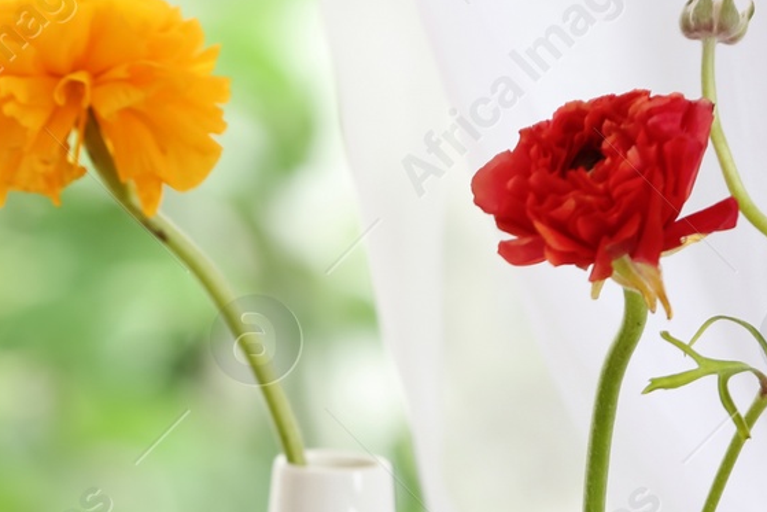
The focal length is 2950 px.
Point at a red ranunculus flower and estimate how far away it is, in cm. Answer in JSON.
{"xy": [604, 187], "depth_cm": 56.2}
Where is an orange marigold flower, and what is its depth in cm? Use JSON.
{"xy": [76, 84], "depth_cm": 60.7}
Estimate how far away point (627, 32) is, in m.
0.669
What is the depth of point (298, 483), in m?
0.655
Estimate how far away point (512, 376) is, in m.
0.710
